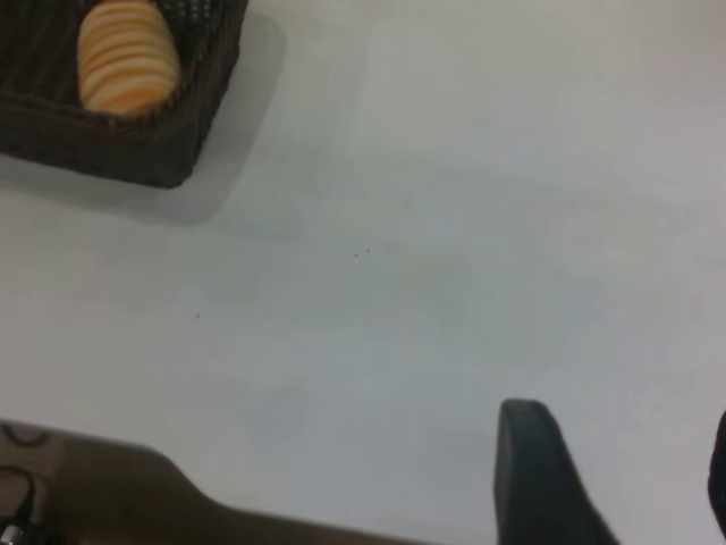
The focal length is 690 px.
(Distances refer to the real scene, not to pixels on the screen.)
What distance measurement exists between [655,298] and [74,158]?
39.6 centimetres

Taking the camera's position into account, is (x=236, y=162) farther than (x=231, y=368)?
Yes

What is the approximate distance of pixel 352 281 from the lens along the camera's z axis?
0.46m

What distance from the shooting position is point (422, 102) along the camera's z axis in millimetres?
527

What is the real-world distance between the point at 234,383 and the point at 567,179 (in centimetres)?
27.5

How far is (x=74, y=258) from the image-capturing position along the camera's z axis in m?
0.47

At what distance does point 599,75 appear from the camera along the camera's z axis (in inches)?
21.29

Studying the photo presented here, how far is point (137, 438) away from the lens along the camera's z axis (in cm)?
41.8

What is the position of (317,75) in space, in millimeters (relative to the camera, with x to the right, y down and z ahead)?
(-31, -157, 535)

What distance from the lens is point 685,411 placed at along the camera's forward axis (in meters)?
0.43

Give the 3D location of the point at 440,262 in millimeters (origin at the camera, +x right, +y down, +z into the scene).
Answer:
(57, -10, 471)

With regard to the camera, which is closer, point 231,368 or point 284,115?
point 231,368

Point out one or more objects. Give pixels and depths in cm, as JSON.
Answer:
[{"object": "basket", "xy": [148, 142], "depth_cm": 40.2}, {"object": "bread", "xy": [127, 57], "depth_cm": 44.1}]

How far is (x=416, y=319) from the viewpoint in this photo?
0.45 m

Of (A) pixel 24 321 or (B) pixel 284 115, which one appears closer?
(A) pixel 24 321

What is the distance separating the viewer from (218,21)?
1.395ft

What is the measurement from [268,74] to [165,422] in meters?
0.27

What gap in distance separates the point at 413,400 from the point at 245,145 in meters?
0.22
